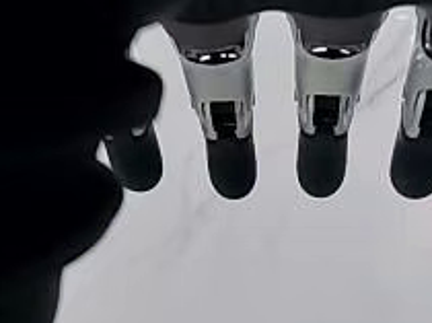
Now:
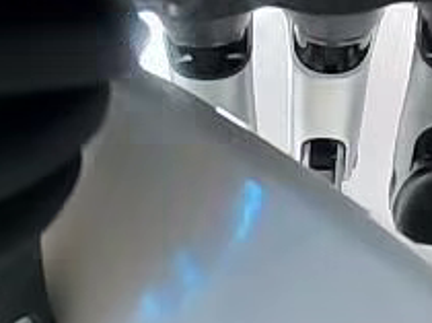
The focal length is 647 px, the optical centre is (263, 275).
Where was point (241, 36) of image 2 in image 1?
on the gripper
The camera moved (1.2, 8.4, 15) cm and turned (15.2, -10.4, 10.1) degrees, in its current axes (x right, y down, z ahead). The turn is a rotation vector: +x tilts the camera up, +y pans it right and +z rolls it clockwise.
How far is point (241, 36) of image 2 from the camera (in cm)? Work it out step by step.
In image 1: it moves with the camera, so can't triangulate
Depth by eye ≈ 13.6 cm
